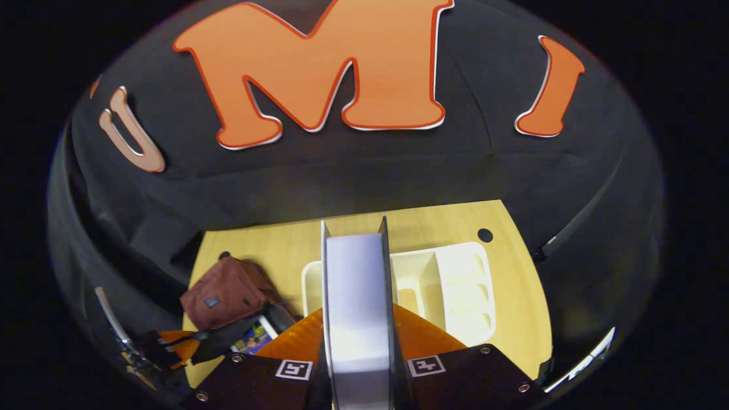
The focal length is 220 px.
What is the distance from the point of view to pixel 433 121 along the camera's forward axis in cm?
30.4

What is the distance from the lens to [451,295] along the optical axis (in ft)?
1.10

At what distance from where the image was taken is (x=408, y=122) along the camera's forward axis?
306 mm

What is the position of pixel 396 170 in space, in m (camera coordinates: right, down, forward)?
(0.067, -0.082, 0.430)

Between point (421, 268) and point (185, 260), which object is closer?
point (421, 268)

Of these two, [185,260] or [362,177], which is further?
[185,260]

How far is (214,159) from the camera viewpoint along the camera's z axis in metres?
0.32

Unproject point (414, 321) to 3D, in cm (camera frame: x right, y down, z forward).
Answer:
(3.1, 7.6, 10.2)

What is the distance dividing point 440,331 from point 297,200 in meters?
0.47

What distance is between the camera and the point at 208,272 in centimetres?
45.4

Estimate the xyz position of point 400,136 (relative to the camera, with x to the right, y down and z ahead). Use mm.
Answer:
(63, -133, 338)

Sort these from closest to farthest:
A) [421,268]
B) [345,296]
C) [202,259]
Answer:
[345,296] → [421,268] → [202,259]

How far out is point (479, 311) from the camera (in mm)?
317

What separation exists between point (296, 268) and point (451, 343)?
55.5cm

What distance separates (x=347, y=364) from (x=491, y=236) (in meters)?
0.65

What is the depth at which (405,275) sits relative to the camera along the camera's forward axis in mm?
428

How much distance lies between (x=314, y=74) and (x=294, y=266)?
54.4 cm

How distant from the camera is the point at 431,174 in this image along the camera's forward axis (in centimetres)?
45.3

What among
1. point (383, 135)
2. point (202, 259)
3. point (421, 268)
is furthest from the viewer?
point (202, 259)

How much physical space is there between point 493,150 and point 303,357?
1.622 ft

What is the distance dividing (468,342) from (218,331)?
531mm

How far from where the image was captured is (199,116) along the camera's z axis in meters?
0.23

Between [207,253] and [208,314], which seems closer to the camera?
[208,314]
